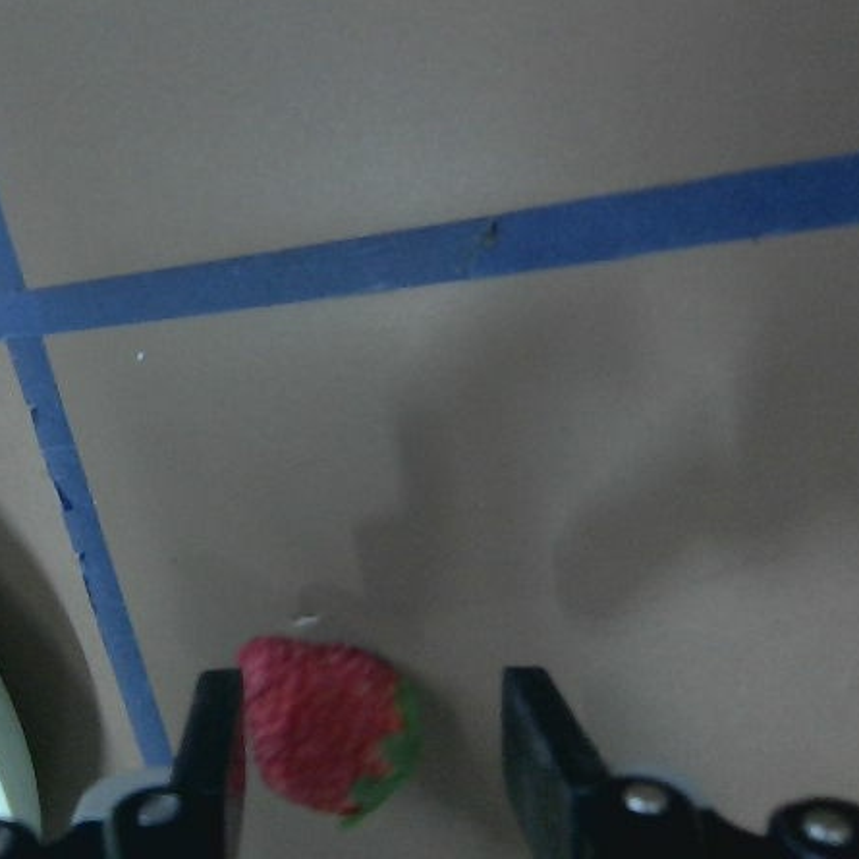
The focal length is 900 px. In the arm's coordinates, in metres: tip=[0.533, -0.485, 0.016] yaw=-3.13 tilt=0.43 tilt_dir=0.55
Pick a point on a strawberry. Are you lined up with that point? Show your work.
Strawberry: pixel (329, 705)
Where the gripper would land: (406, 653)
Offset right in the image: about -0.012 m
Offset up in the image: about -0.007 m
Image right, in the arm's axes = (cos(yaw), sin(yaw)) = (cos(-3.13), sin(-3.13)) = (-1.000, -0.012)
Image up, in the arm's axes = (-sin(yaw), cos(yaw)) = (0.012, -1.000)
Move = offset right * image right + offset up * image up = -0.012 * (-1.000, -0.012) + (-0.007) * (0.012, -1.000) = (0.012, 0.007) m
Target = tip + move = (0.533, -0.485) + (0.012, 0.007) = (0.545, -0.478) m
Length of the move = sqrt(0.012^2 + 0.007^2) = 0.014 m
Lined up (within 0.02 m)? 0.014 < 0.02, so yes
